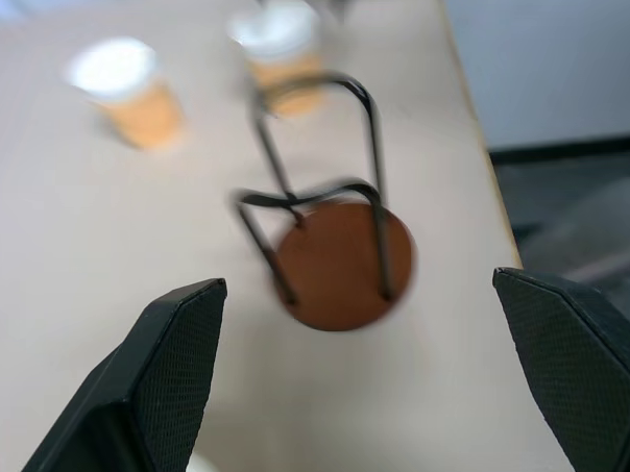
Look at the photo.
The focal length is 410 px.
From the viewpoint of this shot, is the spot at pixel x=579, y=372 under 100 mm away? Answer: Yes
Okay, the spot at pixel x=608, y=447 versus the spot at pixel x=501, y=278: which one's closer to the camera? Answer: The spot at pixel x=608, y=447
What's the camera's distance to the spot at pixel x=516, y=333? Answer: 94 mm
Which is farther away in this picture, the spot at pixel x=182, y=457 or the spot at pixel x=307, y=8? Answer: The spot at pixel x=307, y=8
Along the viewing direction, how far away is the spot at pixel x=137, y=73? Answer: 352 mm
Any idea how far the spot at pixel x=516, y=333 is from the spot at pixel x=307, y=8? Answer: 333 mm
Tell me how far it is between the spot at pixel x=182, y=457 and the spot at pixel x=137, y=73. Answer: 358 mm
